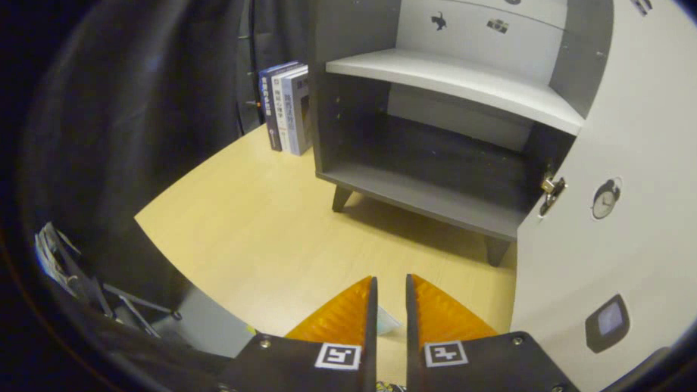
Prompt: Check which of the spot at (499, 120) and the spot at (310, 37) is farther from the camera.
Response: the spot at (499, 120)

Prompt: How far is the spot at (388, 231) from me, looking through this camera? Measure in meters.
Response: 0.483 m

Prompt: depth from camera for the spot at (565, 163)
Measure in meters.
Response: 0.207 m

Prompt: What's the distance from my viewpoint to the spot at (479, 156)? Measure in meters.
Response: 0.455 m

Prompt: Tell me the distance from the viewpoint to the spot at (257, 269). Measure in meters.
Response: 0.431 m

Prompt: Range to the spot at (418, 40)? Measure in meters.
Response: 0.408 m

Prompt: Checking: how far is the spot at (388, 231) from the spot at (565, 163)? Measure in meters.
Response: 0.350 m

